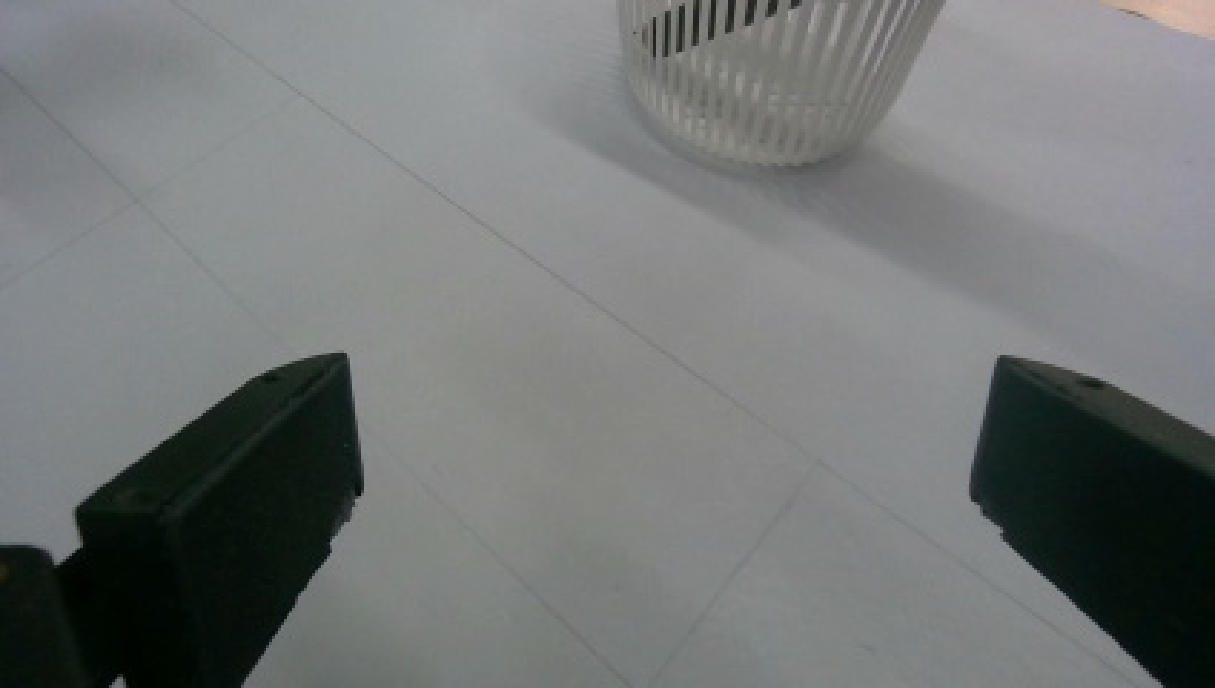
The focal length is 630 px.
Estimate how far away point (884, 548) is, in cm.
19.4
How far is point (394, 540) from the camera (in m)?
0.203
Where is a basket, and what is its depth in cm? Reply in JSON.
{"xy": [780, 73], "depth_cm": 22.5}
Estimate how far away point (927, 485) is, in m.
0.202
